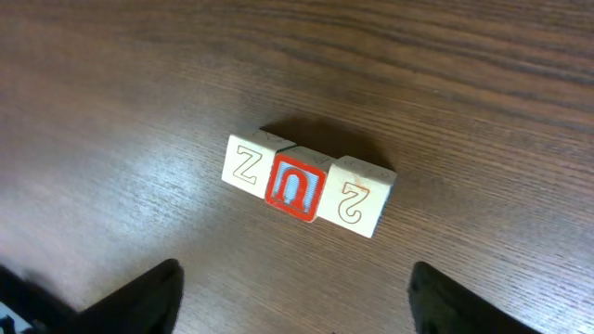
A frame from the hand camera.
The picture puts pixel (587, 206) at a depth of 0.135 metres.
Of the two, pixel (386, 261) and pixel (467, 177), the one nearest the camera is pixel (467, 177).
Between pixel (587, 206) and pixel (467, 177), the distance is 0.050 metres.
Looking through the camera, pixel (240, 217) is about 0.216 metres away.
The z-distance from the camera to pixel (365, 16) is 0.159 metres.
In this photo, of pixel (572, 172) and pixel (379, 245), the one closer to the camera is pixel (572, 172).
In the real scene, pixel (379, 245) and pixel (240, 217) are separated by 0.097 metres, point to point.
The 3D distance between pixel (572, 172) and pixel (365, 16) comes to 0.123 metres.
